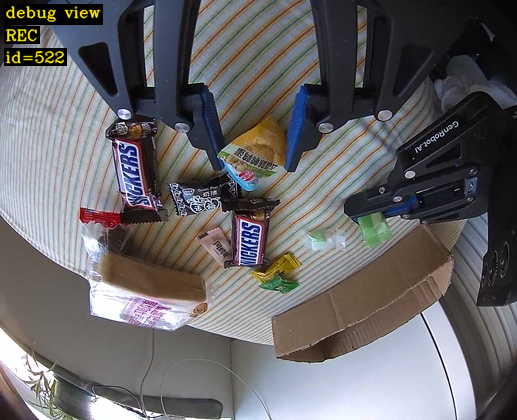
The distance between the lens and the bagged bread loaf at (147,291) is 134mm.
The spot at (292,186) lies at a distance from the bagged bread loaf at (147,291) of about 139mm.
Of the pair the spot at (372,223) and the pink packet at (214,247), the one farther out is the pink packet at (214,247).
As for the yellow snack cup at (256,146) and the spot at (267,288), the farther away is the spot at (267,288).
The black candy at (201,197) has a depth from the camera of 130mm.
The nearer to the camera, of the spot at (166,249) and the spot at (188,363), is the spot at (166,249).
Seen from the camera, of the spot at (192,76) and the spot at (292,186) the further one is the spot at (292,186).
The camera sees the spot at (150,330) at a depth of 460mm.
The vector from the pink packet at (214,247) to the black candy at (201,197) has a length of 51mm.
